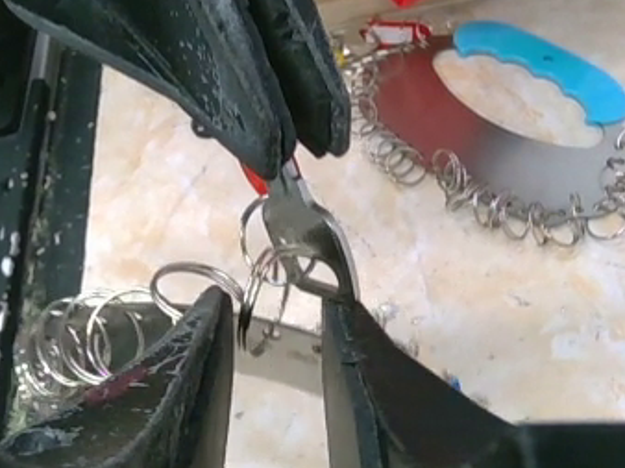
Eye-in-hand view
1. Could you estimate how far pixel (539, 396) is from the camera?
around 338mm
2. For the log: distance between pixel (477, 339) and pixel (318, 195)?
around 120mm
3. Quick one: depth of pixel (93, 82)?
around 489mm
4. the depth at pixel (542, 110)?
around 422mm
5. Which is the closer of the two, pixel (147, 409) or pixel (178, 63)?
pixel (147, 409)
